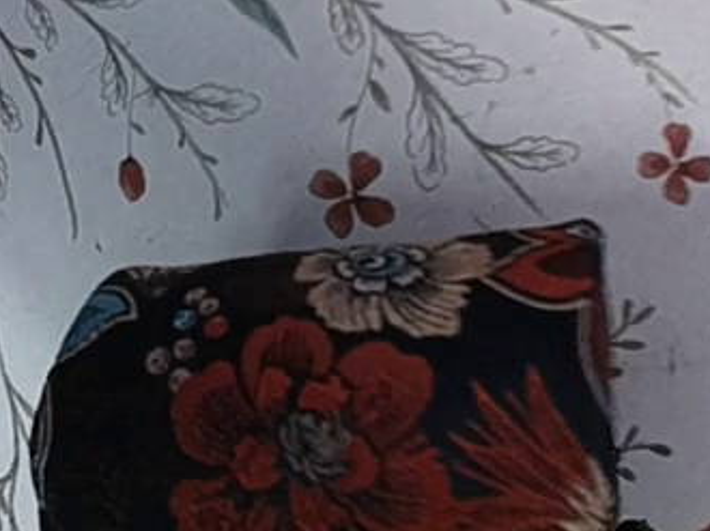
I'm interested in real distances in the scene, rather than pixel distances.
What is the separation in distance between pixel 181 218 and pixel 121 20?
0.135 ft

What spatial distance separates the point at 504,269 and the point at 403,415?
1.9cm

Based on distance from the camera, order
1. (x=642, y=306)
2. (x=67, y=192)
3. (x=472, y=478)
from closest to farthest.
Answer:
(x=472, y=478) < (x=642, y=306) < (x=67, y=192)

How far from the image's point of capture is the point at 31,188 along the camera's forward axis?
5.39 inches

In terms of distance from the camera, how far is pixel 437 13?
0.390ft

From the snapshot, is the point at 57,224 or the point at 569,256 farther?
the point at 57,224

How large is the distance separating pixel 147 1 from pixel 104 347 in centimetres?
7.9

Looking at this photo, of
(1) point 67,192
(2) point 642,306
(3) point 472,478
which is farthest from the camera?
(1) point 67,192

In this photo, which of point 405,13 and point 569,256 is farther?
point 405,13

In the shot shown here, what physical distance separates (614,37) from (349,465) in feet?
0.28

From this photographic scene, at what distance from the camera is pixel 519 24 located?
116 mm

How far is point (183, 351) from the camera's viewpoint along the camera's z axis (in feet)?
0.26

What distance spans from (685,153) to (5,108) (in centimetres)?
13.0

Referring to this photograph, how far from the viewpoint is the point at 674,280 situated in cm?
11.3

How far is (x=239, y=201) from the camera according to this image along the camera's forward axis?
0.418 feet

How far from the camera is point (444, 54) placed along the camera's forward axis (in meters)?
0.12

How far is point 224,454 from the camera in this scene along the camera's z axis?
71mm

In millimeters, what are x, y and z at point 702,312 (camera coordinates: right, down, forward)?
(57, 9, 112)

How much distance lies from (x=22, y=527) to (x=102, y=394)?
89 millimetres

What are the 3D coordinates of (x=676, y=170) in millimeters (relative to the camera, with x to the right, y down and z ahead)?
(53, -14, 112)

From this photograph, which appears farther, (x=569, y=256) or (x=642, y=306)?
(x=642, y=306)

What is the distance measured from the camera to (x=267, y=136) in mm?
126

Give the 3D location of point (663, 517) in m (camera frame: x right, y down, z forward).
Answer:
(0.053, 0.043, 0.114)
